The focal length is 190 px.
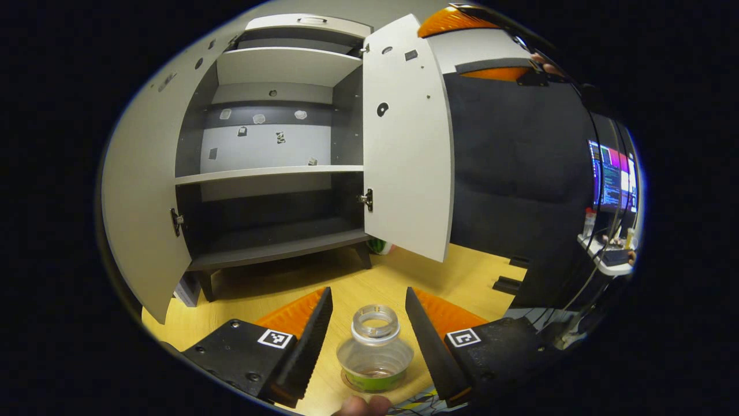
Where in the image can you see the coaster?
(350,382)

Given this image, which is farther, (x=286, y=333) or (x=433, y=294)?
(x=433, y=294)

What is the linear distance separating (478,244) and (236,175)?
1314mm

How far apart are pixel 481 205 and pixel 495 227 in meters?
0.27

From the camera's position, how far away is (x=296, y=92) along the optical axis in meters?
0.53

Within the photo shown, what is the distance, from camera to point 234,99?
1.308 feet

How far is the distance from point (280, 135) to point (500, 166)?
4.193 ft

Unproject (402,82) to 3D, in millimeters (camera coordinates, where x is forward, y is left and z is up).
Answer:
(297, -71, 309)

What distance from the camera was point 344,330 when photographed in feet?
0.95

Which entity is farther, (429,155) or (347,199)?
(347,199)

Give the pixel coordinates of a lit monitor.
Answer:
(612, 176)

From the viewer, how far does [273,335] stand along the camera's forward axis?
60 mm

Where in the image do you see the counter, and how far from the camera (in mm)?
(462, 277), 442 mm

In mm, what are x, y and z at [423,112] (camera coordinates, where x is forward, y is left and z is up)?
(276, -98, 199)

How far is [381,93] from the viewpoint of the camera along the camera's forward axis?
353 mm

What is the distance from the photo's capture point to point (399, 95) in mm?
312

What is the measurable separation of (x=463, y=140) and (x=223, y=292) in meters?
1.29

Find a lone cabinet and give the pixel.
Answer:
[271, 167]

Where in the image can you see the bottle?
[375,356]

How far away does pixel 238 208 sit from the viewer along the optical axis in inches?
19.67

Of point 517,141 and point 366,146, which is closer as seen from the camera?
point 366,146

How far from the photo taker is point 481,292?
0.36m
